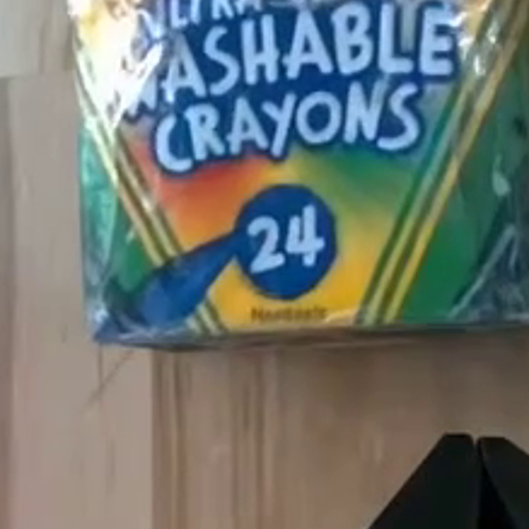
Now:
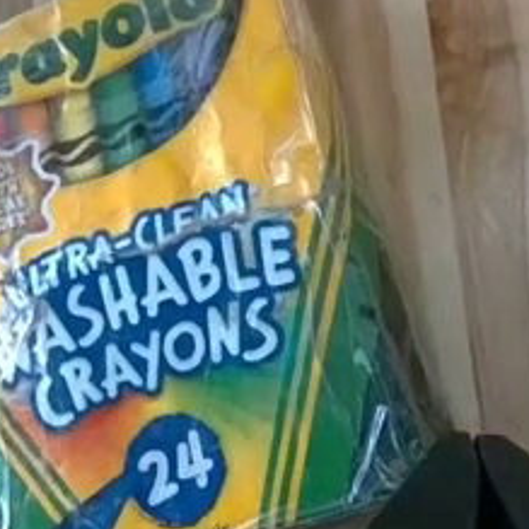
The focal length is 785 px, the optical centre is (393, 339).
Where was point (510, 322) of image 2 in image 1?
out of view
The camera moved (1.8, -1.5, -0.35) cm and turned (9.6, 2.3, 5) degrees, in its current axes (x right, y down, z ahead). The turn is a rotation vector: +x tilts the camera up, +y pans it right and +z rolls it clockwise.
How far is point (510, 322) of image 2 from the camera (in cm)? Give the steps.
Same point in image 1: out of view, so can't triangulate
Depth by eye ≈ 13.4 cm
